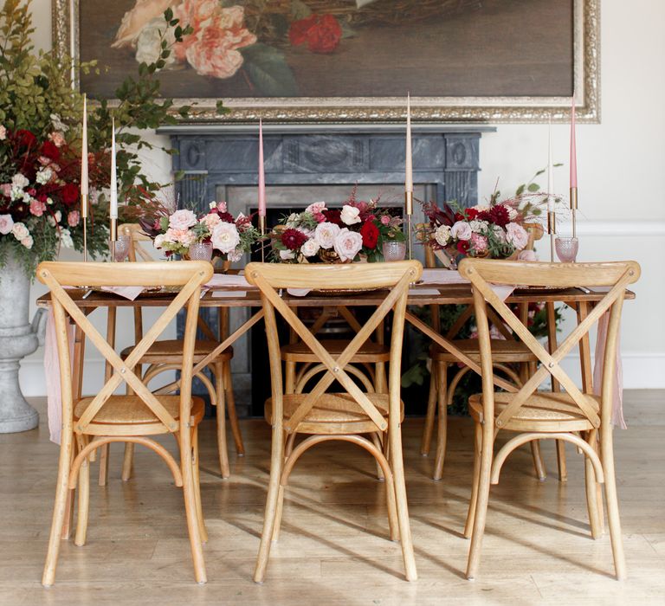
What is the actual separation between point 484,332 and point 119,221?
2.40m

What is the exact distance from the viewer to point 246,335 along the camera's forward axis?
190 inches

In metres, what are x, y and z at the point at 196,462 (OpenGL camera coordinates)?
(-0.42, -0.49, -2.64)

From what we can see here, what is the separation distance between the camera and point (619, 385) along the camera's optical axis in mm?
2787

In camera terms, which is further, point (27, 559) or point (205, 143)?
point (205, 143)

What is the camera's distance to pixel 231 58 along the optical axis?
15.2 feet

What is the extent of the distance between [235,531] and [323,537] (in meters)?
0.29

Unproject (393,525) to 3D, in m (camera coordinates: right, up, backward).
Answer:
(0.19, -0.70, -2.71)

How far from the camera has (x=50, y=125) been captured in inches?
153

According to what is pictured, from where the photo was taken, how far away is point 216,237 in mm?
3020

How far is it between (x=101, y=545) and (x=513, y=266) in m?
1.53

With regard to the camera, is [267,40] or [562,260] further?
[267,40]

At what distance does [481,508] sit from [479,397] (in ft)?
1.27

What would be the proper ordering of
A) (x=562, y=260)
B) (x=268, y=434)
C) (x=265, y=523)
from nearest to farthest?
(x=265, y=523)
(x=562, y=260)
(x=268, y=434)

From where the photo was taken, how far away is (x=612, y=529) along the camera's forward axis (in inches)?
94.9

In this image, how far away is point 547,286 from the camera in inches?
108

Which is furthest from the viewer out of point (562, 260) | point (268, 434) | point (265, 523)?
point (268, 434)

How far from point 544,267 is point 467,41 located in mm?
2701

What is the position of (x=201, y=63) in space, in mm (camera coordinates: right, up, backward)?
(-709, 1295, -4621)

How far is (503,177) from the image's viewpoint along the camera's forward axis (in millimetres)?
4781

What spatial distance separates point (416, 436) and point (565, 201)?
1.65 m

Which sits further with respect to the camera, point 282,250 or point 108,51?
point 108,51

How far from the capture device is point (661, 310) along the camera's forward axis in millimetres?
4891
